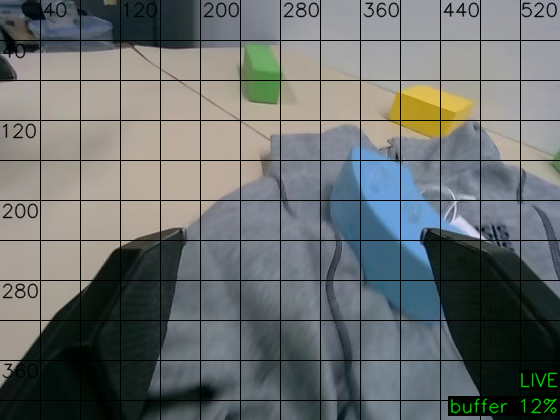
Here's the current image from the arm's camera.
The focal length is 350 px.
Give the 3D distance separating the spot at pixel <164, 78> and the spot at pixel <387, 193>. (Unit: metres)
0.404
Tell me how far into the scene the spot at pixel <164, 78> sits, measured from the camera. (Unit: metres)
0.491
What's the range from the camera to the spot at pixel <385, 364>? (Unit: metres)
0.144
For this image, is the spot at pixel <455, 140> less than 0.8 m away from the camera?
Yes
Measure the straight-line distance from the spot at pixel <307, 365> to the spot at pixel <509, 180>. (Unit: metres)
0.284
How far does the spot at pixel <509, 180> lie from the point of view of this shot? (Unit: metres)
0.310
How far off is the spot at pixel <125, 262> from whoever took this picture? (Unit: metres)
0.071
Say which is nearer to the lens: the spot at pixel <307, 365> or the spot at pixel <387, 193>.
spot at pixel <307, 365>
